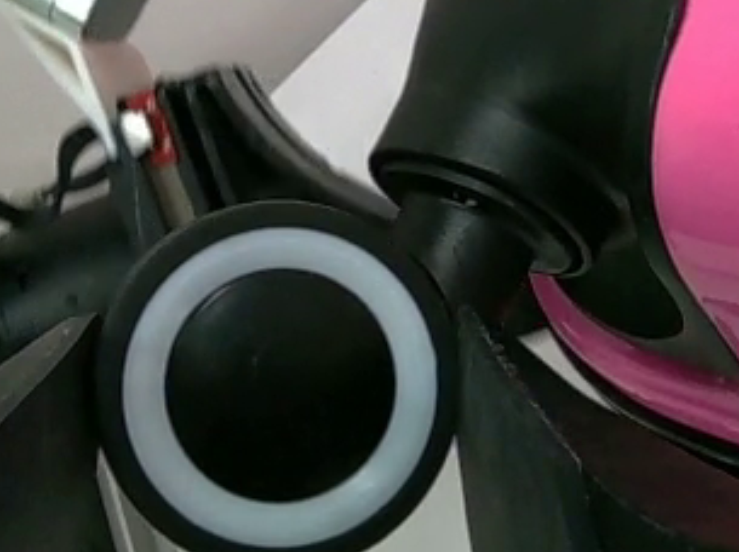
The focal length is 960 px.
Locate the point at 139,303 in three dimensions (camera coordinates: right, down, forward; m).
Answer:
(-0.032, 0.004, 0.133)

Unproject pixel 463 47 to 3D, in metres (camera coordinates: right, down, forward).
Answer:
(0.016, -0.039, 0.163)

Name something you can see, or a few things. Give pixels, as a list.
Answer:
- white ring (277,391)

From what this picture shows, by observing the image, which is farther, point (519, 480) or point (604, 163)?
point (604, 163)

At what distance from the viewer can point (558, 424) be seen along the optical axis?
0.10m

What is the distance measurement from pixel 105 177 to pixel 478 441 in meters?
0.17

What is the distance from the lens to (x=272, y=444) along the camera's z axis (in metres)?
0.13

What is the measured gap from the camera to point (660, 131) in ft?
0.50

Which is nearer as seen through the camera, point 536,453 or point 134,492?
point 536,453

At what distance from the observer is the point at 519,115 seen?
157mm

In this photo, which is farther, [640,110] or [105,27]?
[105,27]

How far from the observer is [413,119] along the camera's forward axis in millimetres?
165

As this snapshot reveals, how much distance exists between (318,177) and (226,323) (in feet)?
0.43

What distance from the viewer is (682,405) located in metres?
0.19

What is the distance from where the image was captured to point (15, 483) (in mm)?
100

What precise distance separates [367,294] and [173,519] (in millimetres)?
41

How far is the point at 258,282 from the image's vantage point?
136 mm

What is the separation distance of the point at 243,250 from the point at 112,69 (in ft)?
0.42
